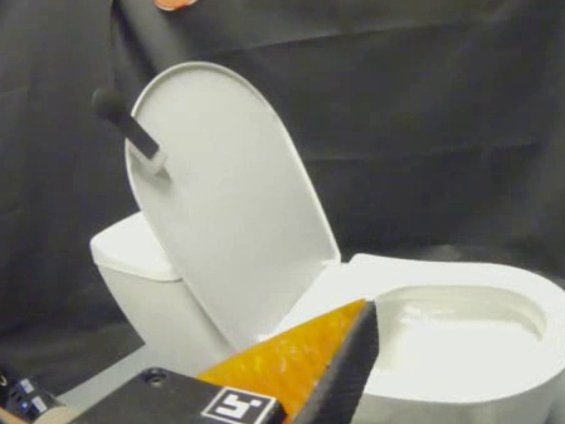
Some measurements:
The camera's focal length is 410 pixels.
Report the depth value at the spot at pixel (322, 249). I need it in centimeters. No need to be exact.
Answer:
Approximately 79 centimeters
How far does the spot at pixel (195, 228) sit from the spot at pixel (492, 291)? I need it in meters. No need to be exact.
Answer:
Approximately 0.44 meters
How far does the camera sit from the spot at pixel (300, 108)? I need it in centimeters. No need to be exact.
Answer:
Approximately 119 centimeters
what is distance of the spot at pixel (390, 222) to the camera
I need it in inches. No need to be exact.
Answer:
Approximately 48 inches
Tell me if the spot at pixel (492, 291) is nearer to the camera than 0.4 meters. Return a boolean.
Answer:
False
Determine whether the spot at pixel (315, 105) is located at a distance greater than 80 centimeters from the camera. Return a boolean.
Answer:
True
